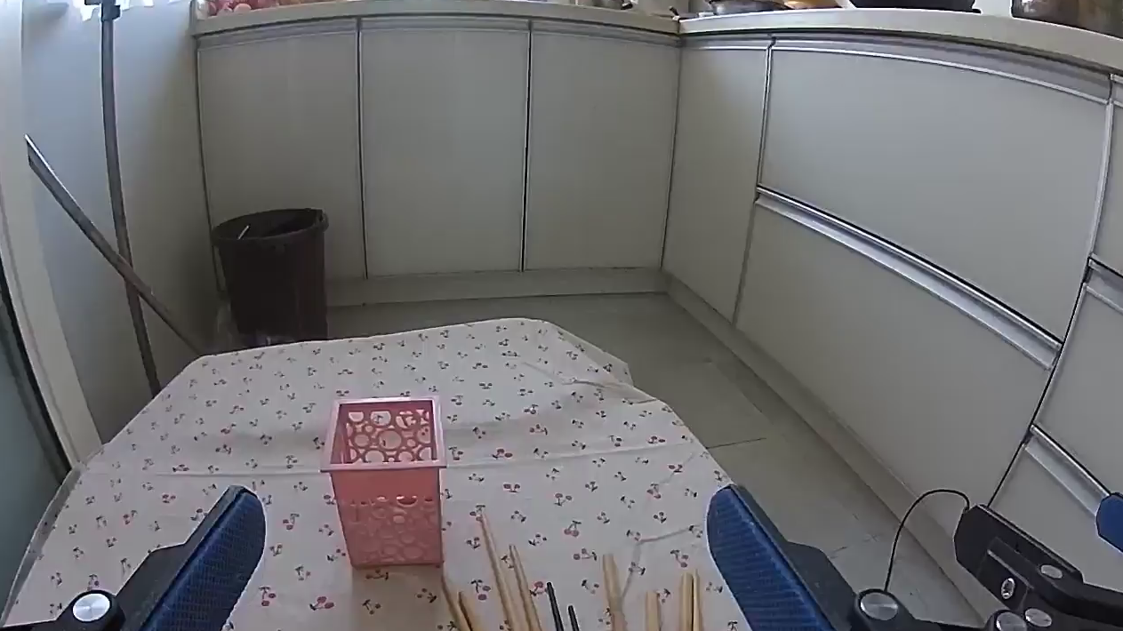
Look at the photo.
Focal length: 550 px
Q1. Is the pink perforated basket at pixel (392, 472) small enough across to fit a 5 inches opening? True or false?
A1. True.

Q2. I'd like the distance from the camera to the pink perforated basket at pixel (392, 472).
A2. 12.9 inches from the camera.

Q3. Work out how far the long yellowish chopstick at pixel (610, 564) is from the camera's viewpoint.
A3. Close to 14.5 inches.

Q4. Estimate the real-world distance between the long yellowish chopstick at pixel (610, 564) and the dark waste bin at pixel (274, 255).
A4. My estimate is 35.1 inches.

